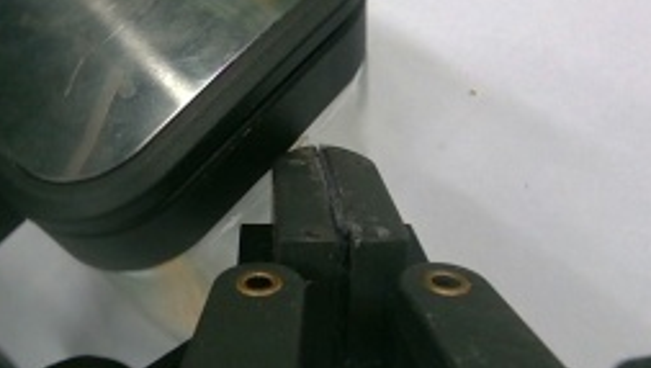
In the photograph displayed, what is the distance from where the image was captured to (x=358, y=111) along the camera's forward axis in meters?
0.19

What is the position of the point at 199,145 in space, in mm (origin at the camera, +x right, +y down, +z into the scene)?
(-24, -7, 103)

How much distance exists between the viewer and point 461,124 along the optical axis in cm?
18.0

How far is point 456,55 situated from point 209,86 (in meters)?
0.11

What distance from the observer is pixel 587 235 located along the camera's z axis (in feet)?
0.52

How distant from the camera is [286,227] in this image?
0.08 meters

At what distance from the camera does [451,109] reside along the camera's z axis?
0.603 feet

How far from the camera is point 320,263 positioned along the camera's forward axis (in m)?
0.08

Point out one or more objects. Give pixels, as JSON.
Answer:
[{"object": "lid", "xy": [129, 39]}]

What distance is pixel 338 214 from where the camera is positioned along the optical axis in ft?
0.28

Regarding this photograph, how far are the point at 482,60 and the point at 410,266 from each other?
0.13 meters

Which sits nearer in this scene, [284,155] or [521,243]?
[284,155]

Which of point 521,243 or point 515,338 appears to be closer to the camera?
point 515,338

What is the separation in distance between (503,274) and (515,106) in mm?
57

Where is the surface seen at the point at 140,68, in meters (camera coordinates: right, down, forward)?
(-0.038, -0.024, 0.110)

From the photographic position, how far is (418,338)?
67mm

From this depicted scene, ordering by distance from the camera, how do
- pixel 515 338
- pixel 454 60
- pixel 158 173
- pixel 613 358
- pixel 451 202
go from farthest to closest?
pixel 454 60 > pixel 451 202 > pixel 613 358 > pixel 158 173 > pixel 515 338

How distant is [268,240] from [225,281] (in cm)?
2.0
